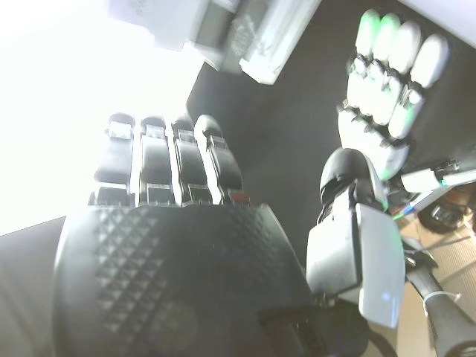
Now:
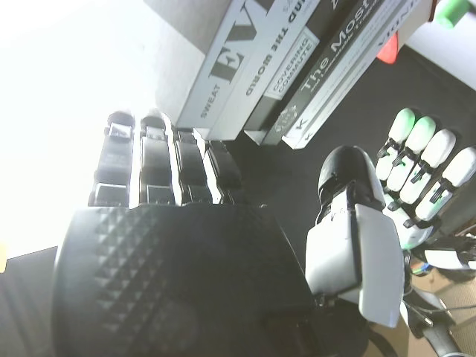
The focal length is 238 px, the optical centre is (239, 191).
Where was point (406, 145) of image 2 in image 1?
[375, 57]
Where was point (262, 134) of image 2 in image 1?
[221, 53]
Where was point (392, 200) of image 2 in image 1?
[367, 124]
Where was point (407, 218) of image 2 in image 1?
[382, 138]
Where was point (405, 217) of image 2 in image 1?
[380, 138]
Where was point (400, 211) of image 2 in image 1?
[375, 134]
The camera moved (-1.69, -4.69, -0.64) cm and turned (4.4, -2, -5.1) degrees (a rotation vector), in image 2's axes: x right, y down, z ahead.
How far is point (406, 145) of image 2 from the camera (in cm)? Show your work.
Match in image 1: (375, 57)
Lens distortion: too large to triangulate
Depth ≈ 20.5 cm
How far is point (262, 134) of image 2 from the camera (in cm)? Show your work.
Match in image 1: (221, 53)
Lens distortion: small
Corrected for the turn = (221, 53) rotated by (-4.4, 2, 5.1) degrees = (241, 76)
Parallax in y = 76 − 134 = -58 px
Pixels from centre = 76 − 191 = -115 px
Depth = (focal length × move down − pixels from centre × move ahead) ÷ parallax = (238 × (-4.69) − (-115) × (-0.64)) ÷ (-58) = (-1116.22 − 73.6) ÷ (-58) = -1189.82 ÷ (-58) = 20.5 cm
